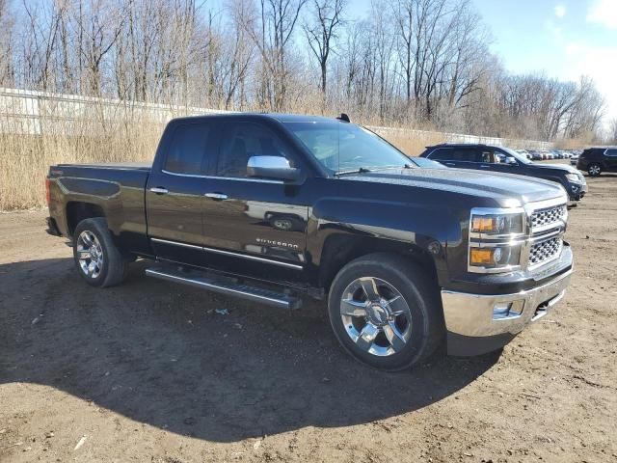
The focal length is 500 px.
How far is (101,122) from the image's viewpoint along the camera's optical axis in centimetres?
1384

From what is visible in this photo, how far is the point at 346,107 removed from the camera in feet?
91.3

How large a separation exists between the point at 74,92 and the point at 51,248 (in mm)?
7259

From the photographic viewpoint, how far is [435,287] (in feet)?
11.7

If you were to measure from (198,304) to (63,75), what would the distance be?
11431 mm

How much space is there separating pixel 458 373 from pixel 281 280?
1.62 metres

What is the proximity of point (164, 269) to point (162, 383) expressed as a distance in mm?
1791

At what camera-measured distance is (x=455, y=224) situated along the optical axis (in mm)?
3314

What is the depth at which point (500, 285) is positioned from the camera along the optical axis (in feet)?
10.7

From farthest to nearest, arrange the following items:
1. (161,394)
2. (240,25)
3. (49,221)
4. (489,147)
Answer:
1. (240,25)
2. (489,147)
3. (49,221)
4. (161,394)

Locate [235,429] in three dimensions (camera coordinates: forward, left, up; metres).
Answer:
(3.11, 0.45, -1.23)

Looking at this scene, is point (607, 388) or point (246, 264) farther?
point (246, 264)

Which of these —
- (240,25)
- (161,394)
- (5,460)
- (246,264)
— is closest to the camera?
(5,460)

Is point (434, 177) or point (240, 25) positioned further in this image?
point (240, 25)

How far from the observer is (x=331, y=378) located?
3732mm

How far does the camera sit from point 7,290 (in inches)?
232

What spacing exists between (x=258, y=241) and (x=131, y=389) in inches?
60.3

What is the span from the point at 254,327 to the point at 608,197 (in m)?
17.2

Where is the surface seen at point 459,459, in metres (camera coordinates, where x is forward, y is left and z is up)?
(2.79, -0.84, -1.28)

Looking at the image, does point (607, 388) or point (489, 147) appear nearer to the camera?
point (607, 388)

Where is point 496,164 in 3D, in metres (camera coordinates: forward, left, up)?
(14.44, -5.46, 1.94)

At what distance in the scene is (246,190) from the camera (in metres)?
4.38

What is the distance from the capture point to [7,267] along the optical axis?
273 inches
